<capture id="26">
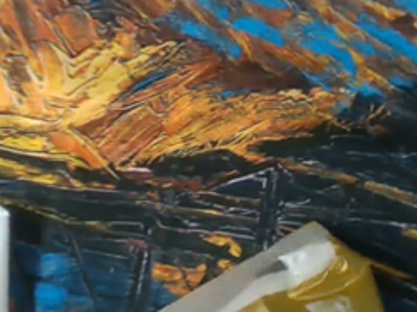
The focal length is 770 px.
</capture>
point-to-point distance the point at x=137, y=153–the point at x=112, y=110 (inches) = 0.9
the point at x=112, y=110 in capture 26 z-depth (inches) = 12.9
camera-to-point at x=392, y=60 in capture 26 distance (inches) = 13.6
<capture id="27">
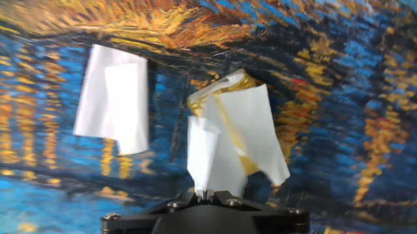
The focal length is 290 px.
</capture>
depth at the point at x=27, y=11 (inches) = 15.4
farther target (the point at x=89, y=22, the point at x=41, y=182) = point at x=41, y=182
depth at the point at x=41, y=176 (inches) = 17.9
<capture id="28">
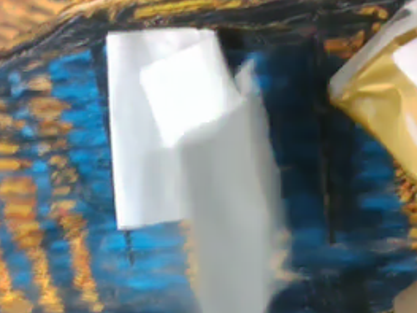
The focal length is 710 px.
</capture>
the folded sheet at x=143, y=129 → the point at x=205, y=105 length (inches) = 1.9
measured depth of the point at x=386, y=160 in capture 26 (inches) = 13.8
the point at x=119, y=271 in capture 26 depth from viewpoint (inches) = 13.3
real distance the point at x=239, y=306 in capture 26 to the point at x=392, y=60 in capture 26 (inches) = 5.1
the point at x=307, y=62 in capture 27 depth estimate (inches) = 16.4
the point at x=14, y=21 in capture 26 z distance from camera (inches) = 12.8
